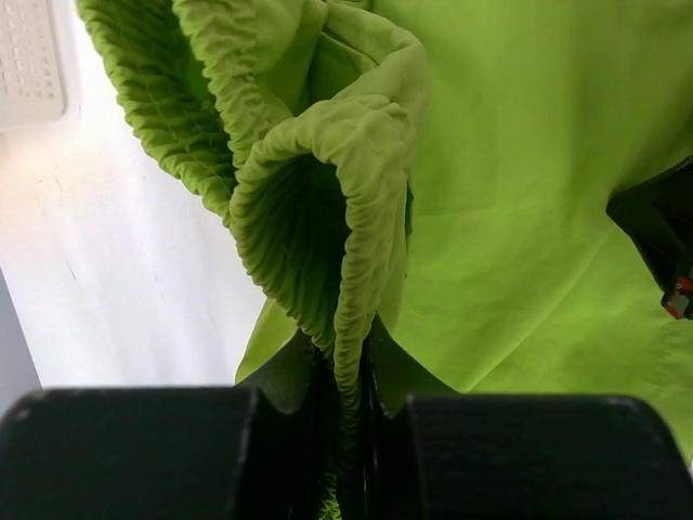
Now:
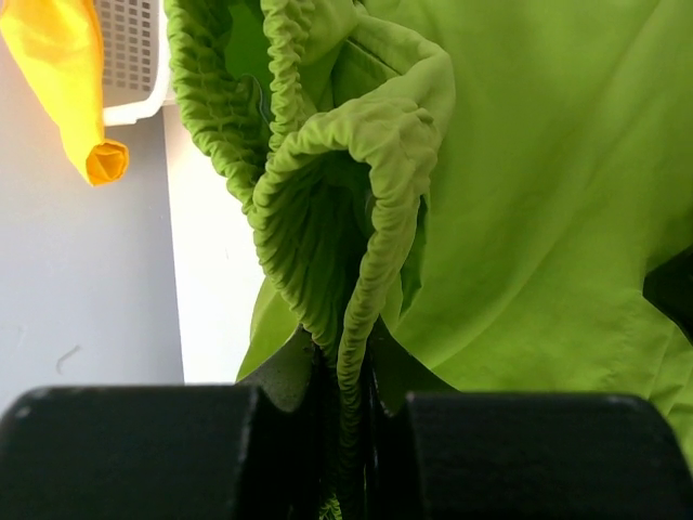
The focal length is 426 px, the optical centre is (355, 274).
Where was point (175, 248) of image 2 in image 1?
[13, 265]
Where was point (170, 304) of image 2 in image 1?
[17, 323]
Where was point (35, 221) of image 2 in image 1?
out of view
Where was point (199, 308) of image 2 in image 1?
[56, 321]
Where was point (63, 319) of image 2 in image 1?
out of view
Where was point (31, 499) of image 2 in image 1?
on the gripper
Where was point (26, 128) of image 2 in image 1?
out of view
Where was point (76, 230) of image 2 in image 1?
out of view
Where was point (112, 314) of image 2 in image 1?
out of view
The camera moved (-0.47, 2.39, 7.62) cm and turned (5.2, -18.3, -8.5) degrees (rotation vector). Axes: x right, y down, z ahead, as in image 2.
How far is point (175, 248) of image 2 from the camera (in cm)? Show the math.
In image 1: (13, 265)
Lens distortion: too large to triangulate
Depth by eye ≈ 56.0 cm
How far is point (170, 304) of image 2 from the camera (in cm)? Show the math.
In image 1: (17, 323)
Lens distortion: too large to triangulate
Depth by eye ≈ 59.6 cm
